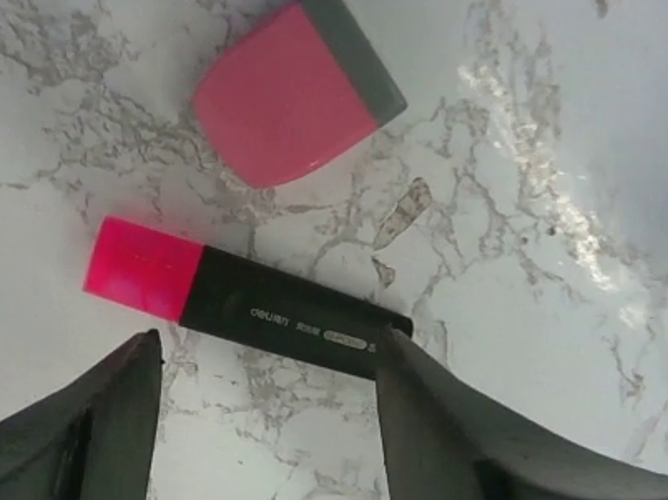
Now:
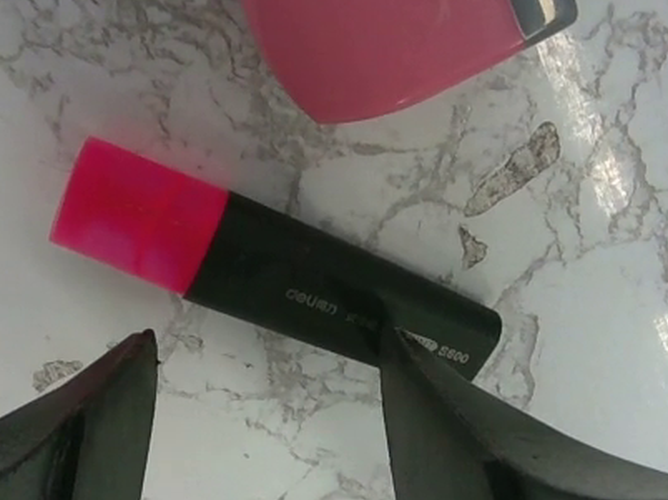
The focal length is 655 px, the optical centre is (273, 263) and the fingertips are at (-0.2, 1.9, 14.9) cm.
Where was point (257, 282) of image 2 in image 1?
[228, 305]
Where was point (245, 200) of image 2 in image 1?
[216, 250]
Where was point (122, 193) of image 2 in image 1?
[130, 249]
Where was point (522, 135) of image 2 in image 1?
[403, 188]
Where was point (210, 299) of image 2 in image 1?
[197, 323]
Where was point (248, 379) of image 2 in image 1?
[234, 394]
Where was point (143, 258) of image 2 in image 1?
[147, 296]
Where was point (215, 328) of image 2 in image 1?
[205, 354]
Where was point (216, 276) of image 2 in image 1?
[199, 304]
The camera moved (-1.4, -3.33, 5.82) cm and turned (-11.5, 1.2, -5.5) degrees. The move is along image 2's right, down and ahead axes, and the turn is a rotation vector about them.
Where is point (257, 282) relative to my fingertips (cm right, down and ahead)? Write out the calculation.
Same point in image 1: (228, 305)
Lens distortion: small
Without the rotation = (228, 305) rotated by (11.5, -1.2, 5.5) degrees = (216, 168)
Disparity in y = 168 − 282 = -114 px
Pixels from centre = 168 − 263 = -95 px
Depth = (focal length × move down − pixels from centre × move ahead) ÷ disparity = (655 × (-3.33) − (-95) × 5.82) ÷ (-114) = (-2181.15 − (-552.9)) ÷ (-114) = -1628.25 ÷ (-114) = 14.3 cm
Right of the camera = (x − centre x) × depth ÷ focal length = (257 − 273) × 14.3 ÷ 655 = -0.3 cm
Down from the camera = (y − centre y) × depth ÷ focal length = (282 − 263) × 14.3 ÷ 655 = 0.4 cm
Offset = (right, down, depth) − fingertips = (-0.3, 0.4, 14.3) − (-0.2, 1.9, 14.9) = (-0.1, -1.5, -0.6) cm
Would closing now pinch that exact spot? maybe
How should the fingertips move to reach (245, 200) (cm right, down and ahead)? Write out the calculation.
Same point in image 1: (216, 250)
Lens distortion: small
Without the rotation = (216, 250) rotated by (11.5, -1.2, 5.5) degrees = (208, 110)
Disparity in y = 110 − 200 = -90 px
Pixels from centre = 110 − 263 = -153 px
Depth = (focal length × move down − pixels from centre × move ahead) ÷ disparity = (655 × (-3.33) − (-153) × 5.82) ÷ (-90) = (-2181.15 − (-890.46)) ÷ (-90) = -1290.69 ÷ (-90) = 14.3 cm
Right of the camera = (x − centre x) × depth ÷ focal length = (245 − 273) × 14.3 ÷ 655 = -0.6 cm
Down from the camera = (y − centre y) × depth ÷ focal length = (200 − 263) × 14.3 ÷ 655 = -1.4 cm
Offset = (right, down, depth) − fingertips = (-0.6, -1.4, 14.3) − (-0.2, 1.9, 14.9) = (-0.4, -3.3, -0.6) cm
Would closing now pinch that exact spot? no
